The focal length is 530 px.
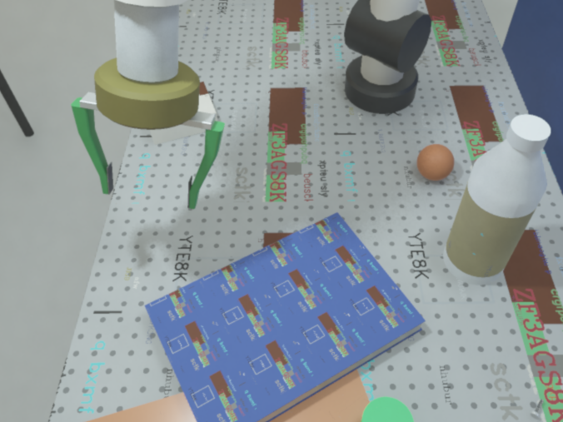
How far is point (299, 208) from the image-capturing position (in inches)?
24.06

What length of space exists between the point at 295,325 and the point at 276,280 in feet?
0.169

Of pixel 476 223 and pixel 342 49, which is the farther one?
pixel 342 49

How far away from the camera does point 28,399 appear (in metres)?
1.153

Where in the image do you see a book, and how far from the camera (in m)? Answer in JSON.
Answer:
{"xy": [279, 327], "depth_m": 0.499}

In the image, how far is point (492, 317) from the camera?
1.699 ft

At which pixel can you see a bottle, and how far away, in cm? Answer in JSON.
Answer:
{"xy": [498, 203], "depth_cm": 44.3}

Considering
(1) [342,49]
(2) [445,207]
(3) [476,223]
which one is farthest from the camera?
(1) [342,49]

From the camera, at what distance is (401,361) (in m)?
0.495

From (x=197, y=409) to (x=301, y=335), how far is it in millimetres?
110

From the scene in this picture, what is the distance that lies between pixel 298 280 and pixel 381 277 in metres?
0.082

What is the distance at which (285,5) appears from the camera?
877 mm

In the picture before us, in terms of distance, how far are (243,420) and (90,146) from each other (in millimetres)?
259

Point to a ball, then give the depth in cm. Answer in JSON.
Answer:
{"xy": [435, 161], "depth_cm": 59.8}

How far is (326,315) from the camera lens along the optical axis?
0.505 meters

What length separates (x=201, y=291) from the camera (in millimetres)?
526

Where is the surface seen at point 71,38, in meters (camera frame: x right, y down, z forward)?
(-0.770, -0.632, 1.974)

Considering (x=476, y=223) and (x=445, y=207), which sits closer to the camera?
(x=476, y=223)

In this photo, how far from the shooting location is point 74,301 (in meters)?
1.293

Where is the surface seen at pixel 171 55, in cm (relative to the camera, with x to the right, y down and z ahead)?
(-7.9, -11.2, 38.4)
